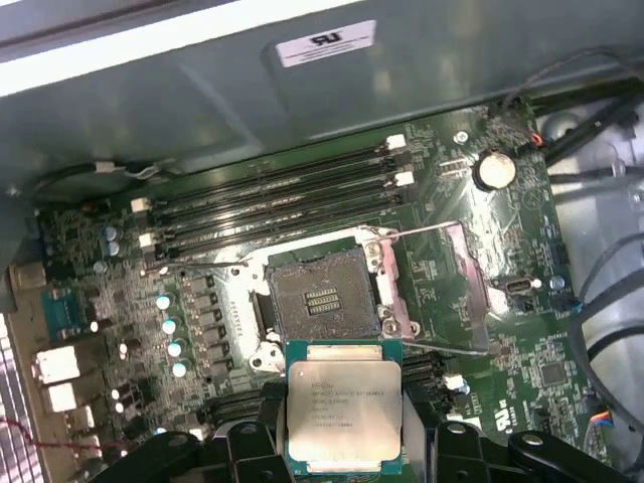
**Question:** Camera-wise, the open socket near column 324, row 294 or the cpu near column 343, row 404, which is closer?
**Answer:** the cpu

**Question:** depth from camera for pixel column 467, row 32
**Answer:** 0.139 m

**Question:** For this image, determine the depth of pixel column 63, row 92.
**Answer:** 0.113 m

